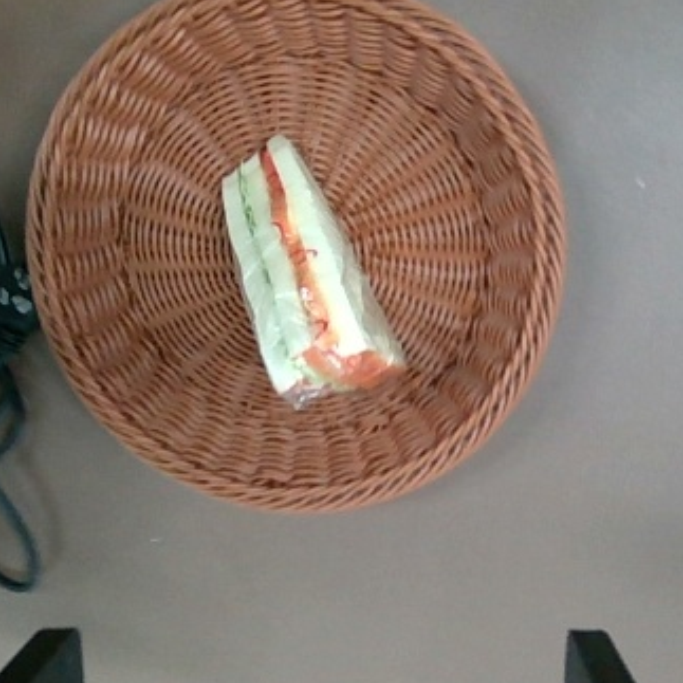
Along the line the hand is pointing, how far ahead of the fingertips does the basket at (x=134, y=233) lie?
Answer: 0.340 m
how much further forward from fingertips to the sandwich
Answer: 0.251 m
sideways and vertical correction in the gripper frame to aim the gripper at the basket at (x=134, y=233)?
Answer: 0.139 m left / 0.083 m up
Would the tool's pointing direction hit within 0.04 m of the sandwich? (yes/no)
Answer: no
